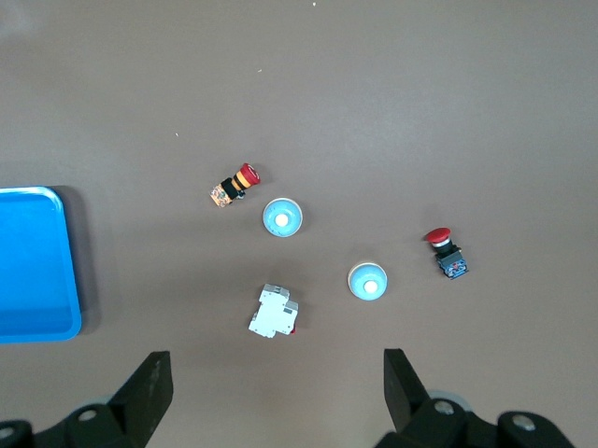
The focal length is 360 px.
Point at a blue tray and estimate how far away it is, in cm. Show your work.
Location: (40, 312)
Endpoints: (40, 187), (40, 341)
Size in the image = 341 - 187 = 154 px
Physical size: about 26.4 cm
Depth = focal length * physical size / size in the image = 360 * 26.4 / 154 = 61.7 cm
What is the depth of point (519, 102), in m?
0.556
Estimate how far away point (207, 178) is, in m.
0.592
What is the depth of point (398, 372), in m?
0.128
